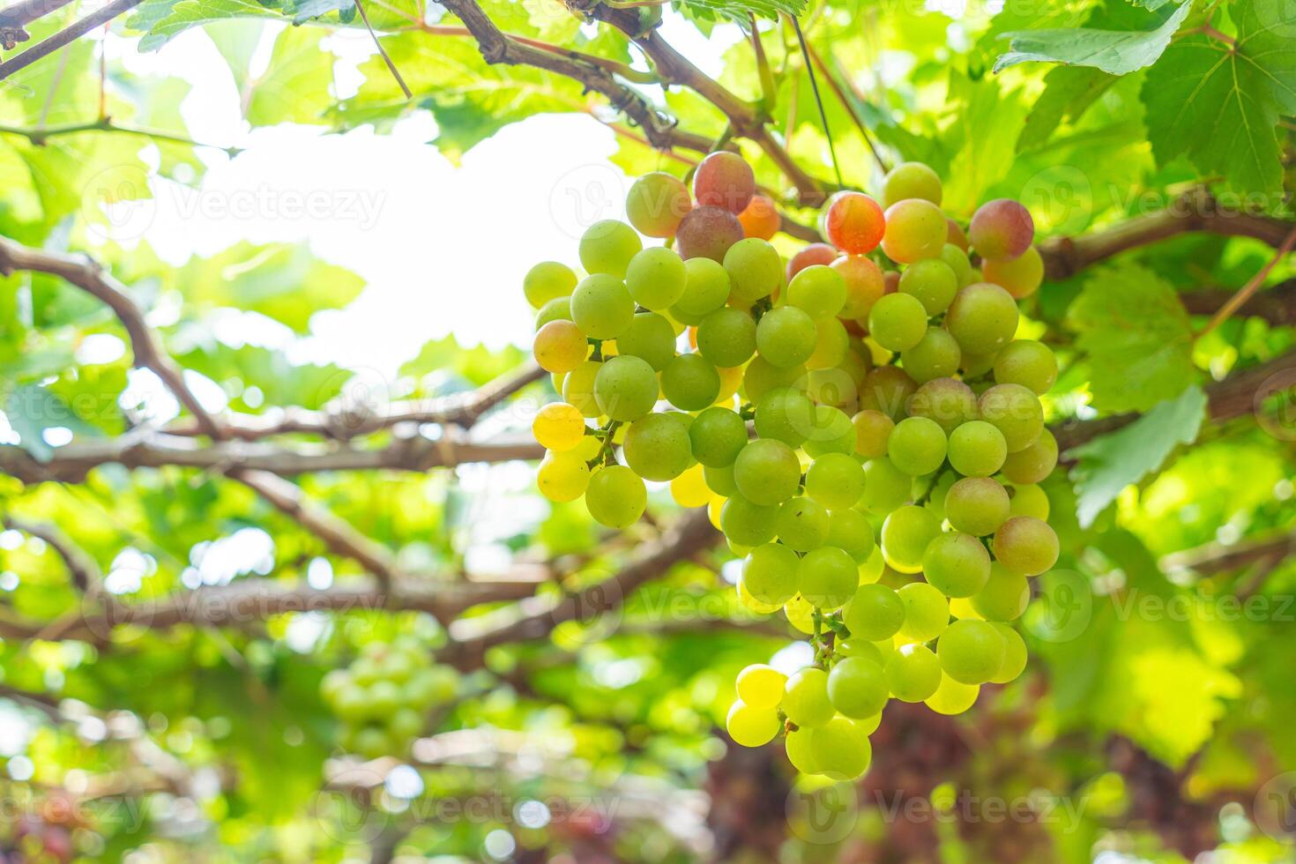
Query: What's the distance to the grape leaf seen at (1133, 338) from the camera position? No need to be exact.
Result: 0.52 meters
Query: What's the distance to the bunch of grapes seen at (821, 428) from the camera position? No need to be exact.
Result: 0.38 meters
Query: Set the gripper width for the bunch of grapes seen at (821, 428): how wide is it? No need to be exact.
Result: 0.15 meters
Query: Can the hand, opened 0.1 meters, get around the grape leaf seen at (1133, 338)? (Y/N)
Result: Y
